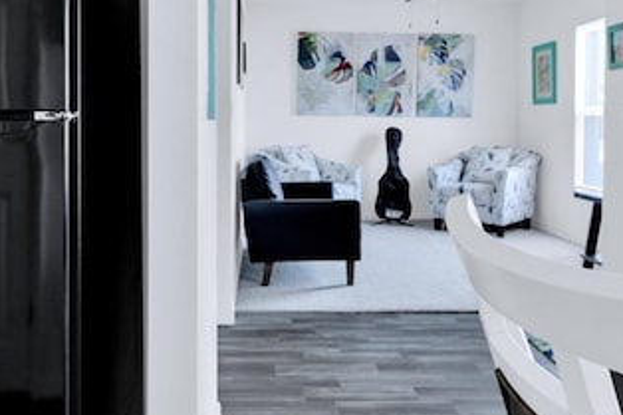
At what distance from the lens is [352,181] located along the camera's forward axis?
6.88 meters

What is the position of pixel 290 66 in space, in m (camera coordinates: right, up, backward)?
(-0.24, 1.56, -7.31)

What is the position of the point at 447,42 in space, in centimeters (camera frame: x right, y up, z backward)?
(150, 184, -743)

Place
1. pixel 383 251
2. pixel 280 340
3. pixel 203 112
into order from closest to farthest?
pixel 203 112 < pixel 280 340 < pixel 383 251

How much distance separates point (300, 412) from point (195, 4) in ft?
5.60

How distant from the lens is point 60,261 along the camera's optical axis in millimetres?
1328

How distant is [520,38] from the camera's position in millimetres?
7437

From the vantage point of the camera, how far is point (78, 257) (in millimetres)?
1381

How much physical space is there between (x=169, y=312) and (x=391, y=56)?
20.2 feet

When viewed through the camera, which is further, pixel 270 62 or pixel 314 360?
pixel 270 62

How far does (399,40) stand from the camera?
739 cm

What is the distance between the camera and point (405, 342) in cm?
352

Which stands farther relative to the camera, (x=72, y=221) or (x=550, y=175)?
(x=550, y=175)

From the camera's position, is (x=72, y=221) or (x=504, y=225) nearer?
(x=72, y=221)

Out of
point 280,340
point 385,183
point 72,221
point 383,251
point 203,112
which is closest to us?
point 72,221

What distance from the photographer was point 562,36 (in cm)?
639

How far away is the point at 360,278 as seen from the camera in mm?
4822

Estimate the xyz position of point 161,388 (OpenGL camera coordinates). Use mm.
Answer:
(-377, -446, -1712)

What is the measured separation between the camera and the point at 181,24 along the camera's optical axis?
5.31ft

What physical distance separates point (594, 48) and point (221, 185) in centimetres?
396

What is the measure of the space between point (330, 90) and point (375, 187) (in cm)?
119

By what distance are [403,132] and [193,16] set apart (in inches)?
239

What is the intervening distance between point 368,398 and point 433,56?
5.33 m
